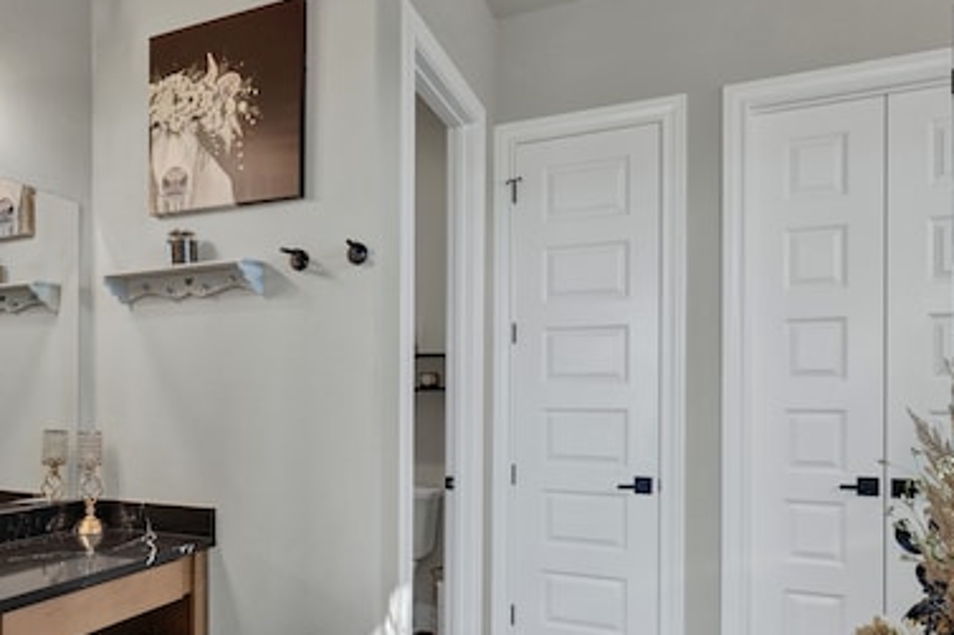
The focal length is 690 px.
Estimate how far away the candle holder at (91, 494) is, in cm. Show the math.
Edges: (89, 429), (89, 545)
Actual span: about 38.2 cm
Apparent span = 545 - 429 = 116 px
Distance from the camera = focal length * actual span / apparent span = 690 * 38.2 / 116 = 227.2 cm
